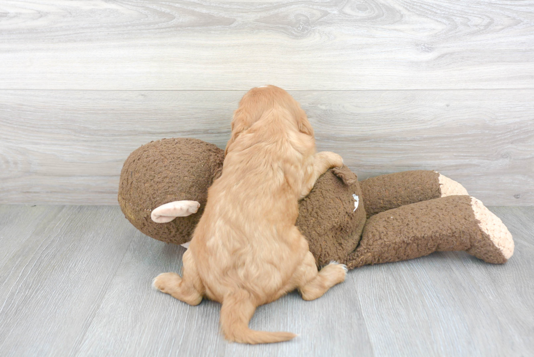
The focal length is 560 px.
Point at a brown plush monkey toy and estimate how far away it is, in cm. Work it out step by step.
Position in the image: (322, 212)
Edges: (121, 182), (510, 236)
Size in pixels = √((510 - 121)² + (236 - 182)²) = 393 px
Physical size ≈ 56.2 cm
Depth = focal length · physical size / size in pixels = 560 · 56.2 / 393 = 80.1 cm
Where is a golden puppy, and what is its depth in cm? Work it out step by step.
Position in the image: (256, 218)
Edges: (230, 338), (284, 92)
Size in pixels = √((284 - 230)² + (338 - 92)²) = 252 px
Physical size ≈ 32.3 cm
Depth = focal length · physical size / size in pixels = 560 · 32.3 / 252 = 71.8 cm
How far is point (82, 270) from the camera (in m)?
0.820
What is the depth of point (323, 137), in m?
0.934
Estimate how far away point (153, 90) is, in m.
0.913
